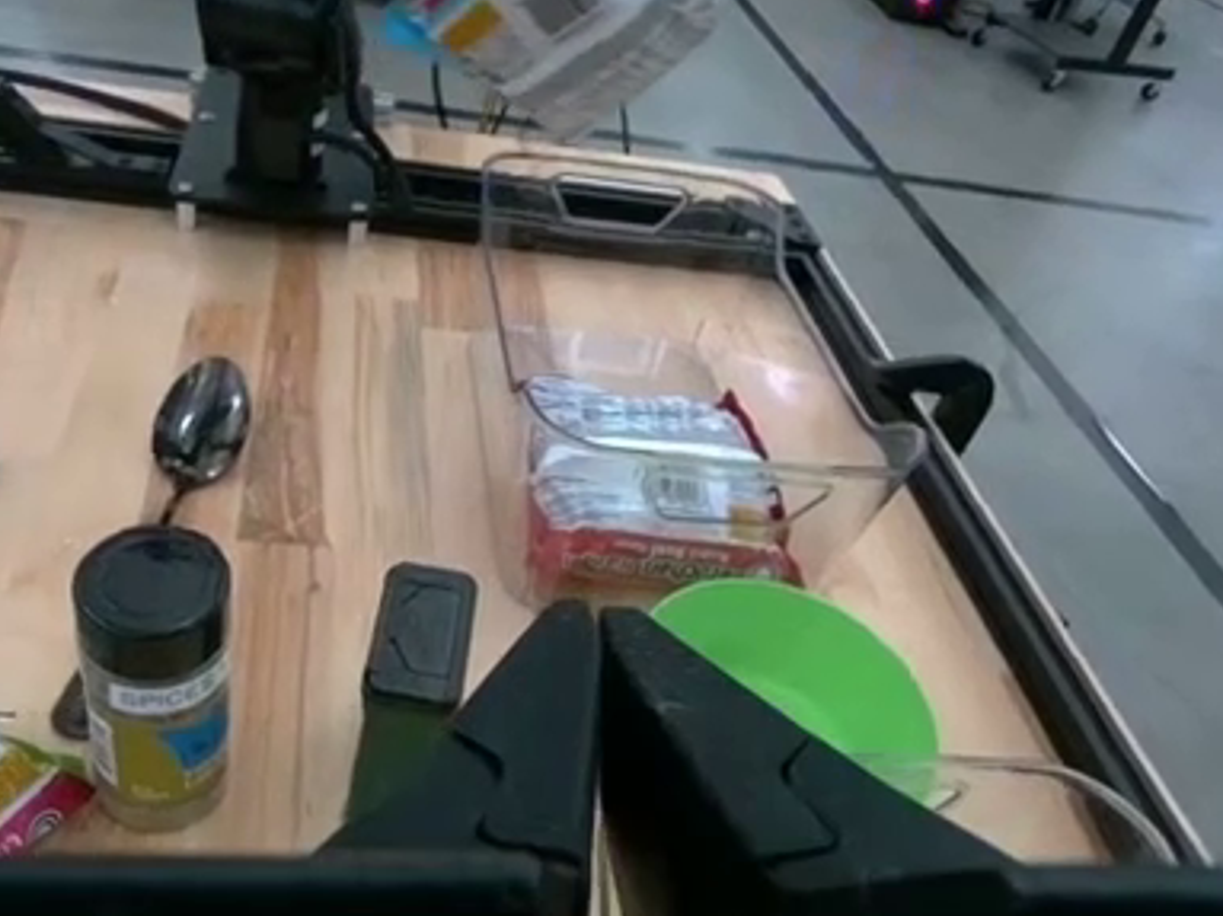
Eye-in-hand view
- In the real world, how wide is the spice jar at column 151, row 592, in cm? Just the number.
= 4.1
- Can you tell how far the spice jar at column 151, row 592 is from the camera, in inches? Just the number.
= 11.6
